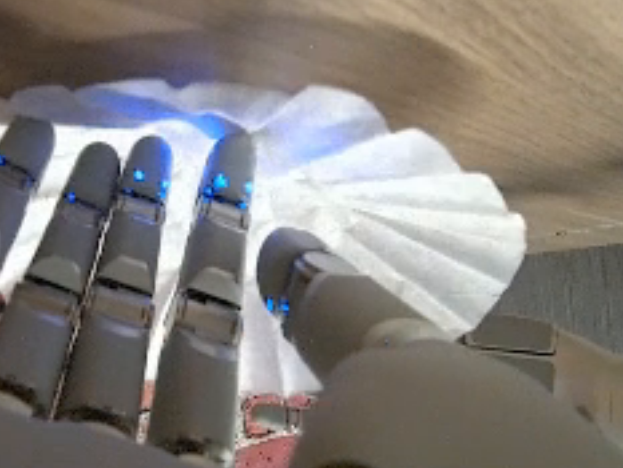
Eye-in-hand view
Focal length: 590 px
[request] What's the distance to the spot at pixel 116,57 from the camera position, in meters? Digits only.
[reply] 0.138
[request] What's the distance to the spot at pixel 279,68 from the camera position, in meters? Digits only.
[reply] 0.158
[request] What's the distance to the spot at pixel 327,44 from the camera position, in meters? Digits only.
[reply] 0.152
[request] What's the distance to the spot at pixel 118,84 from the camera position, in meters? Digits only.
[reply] 0.144
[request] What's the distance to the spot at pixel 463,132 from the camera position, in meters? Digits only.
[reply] 0.248
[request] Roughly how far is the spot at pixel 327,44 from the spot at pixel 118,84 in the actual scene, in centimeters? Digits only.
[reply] 5.2
